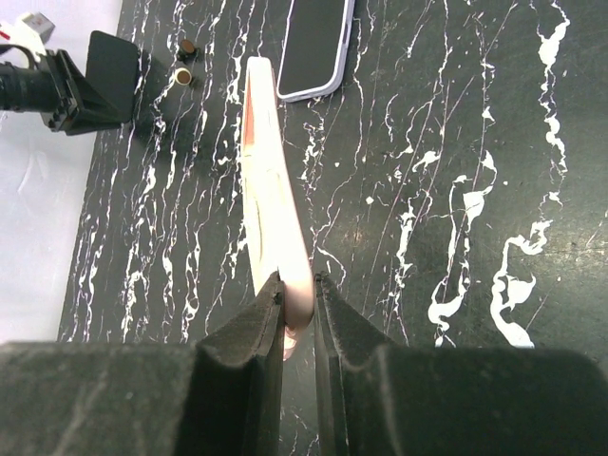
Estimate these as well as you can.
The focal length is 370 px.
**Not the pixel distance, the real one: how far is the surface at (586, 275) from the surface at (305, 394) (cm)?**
21.8 centimetres

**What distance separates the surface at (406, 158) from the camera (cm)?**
28.5 centimetres

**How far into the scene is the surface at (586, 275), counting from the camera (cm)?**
20.4 centimetres

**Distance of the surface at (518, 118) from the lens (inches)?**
9.4 inches

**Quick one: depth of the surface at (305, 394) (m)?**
0.309 metres

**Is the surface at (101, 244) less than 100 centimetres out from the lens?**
yes

